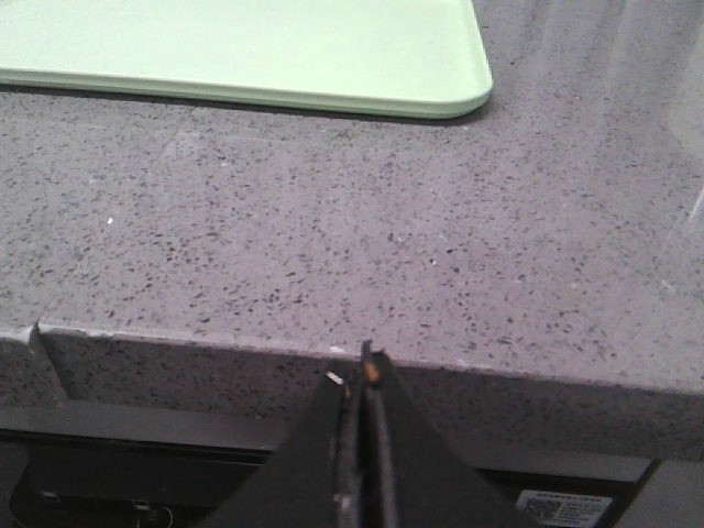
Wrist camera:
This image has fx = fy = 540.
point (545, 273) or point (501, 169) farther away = point (501, 169)
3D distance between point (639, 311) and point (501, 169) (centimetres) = 10
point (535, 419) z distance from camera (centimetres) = 18
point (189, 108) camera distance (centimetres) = 30
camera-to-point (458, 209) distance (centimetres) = 23
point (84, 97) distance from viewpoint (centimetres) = 30
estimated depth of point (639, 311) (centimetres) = 19
